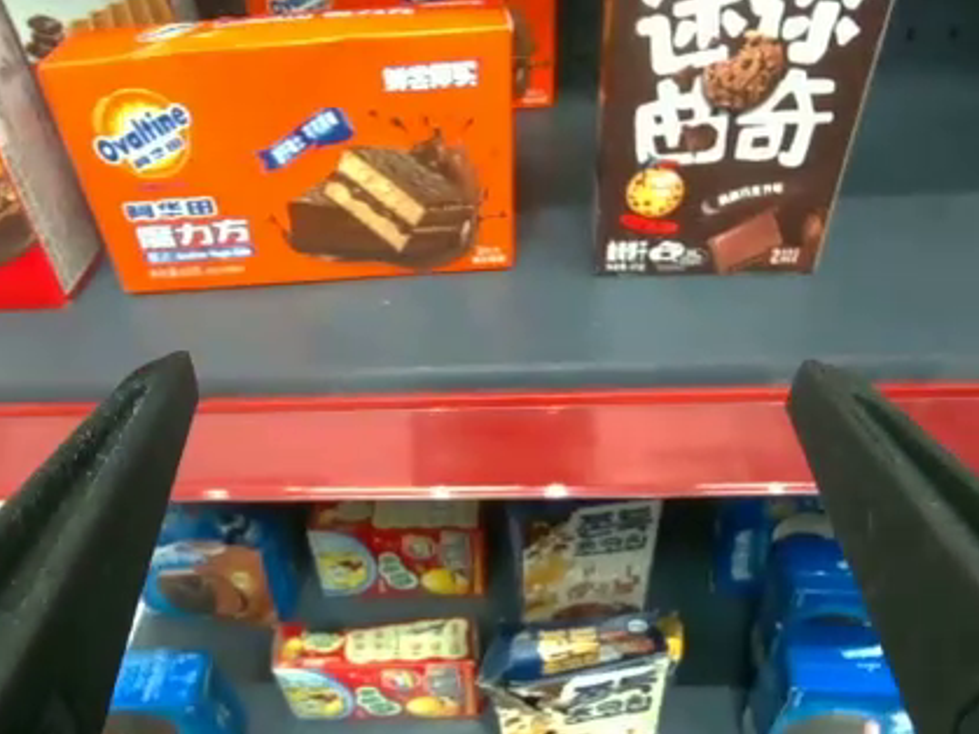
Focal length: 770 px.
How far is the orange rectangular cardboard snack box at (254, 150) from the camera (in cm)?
30.3
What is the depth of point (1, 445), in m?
0.321
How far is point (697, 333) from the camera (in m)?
0.294
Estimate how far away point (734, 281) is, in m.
0.318
